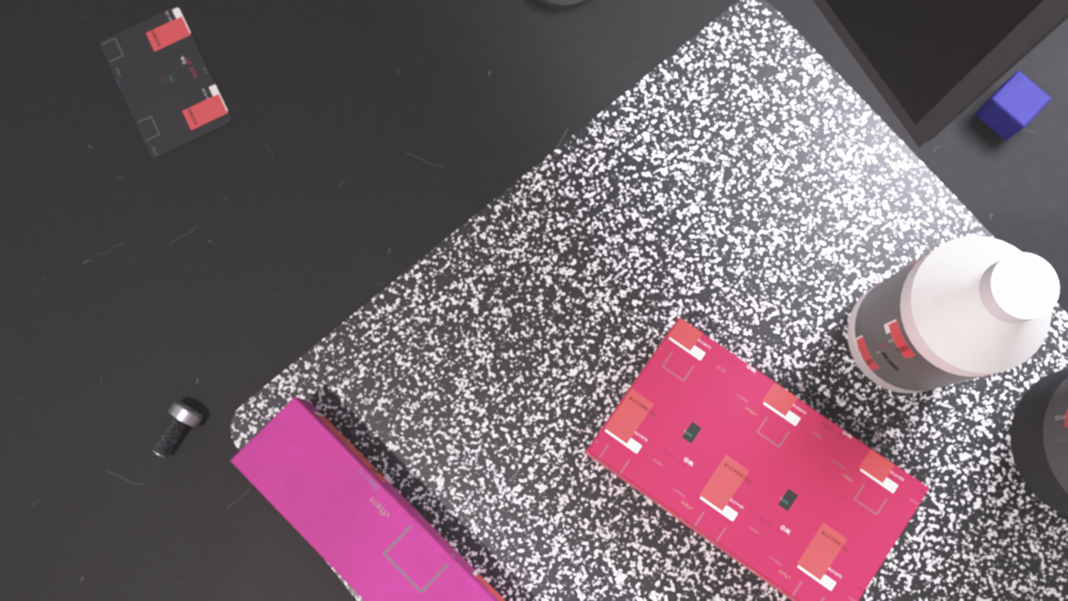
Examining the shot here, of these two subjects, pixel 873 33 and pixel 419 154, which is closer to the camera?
pixel 873 33

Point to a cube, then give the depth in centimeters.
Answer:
(1013, 105), 60.3 centimeters

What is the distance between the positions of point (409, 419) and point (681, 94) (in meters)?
0.26

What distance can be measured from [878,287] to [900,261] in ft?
0.17

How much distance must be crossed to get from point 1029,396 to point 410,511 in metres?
0.36

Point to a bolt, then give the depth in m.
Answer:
[176, 427], 0.586 m

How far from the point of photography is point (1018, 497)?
0.59 meters

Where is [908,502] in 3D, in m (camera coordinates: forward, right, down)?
(0.552, 0.201, 0.109)

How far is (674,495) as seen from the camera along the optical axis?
0.55m

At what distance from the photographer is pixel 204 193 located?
2.048 ft

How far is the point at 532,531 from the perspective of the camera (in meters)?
0.59

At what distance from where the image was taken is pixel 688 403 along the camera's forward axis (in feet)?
1.84

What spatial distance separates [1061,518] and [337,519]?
40.8 centimetres

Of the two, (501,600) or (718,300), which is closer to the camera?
(501,600)

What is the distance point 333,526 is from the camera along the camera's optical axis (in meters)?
0.55

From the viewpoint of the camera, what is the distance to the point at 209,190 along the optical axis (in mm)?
625

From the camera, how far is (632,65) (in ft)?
2.09

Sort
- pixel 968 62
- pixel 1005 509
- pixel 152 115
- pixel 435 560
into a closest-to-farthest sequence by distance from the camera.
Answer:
1. pixel 968 62
2. pixel 435 560
3. pixel 1005 509
4. pixel 152 115

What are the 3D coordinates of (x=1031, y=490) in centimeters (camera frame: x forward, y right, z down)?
(58.6, 28.4, 10.8)
